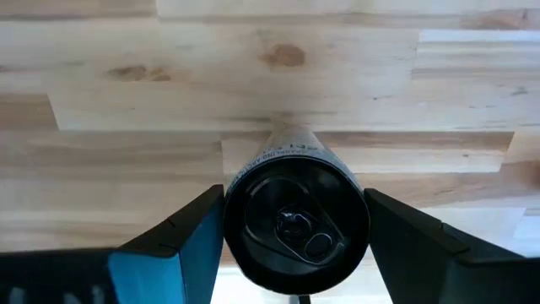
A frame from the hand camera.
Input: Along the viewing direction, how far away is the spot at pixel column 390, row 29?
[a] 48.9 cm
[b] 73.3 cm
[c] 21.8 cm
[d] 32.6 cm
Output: c
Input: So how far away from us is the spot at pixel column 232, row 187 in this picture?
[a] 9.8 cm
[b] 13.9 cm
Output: a
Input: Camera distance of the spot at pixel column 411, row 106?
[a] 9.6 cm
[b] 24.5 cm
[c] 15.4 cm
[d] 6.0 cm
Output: b
